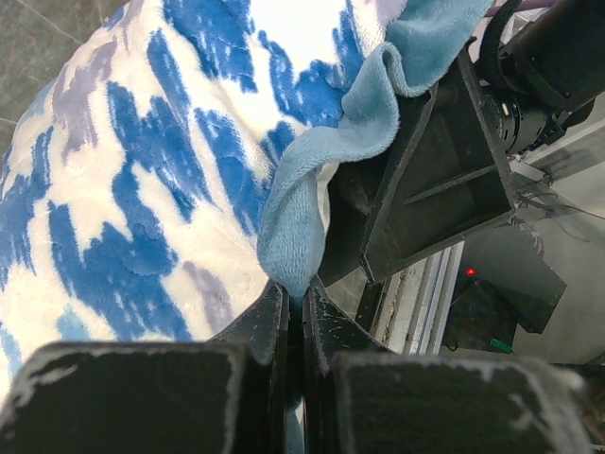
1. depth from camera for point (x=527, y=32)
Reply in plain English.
About 212 mm from the camera.
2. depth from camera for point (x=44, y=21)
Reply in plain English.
About 482 mm from the camera.
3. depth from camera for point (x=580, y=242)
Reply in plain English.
About 1143 mm from the camera.
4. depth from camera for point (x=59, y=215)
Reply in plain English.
About 182 mm from the camera.
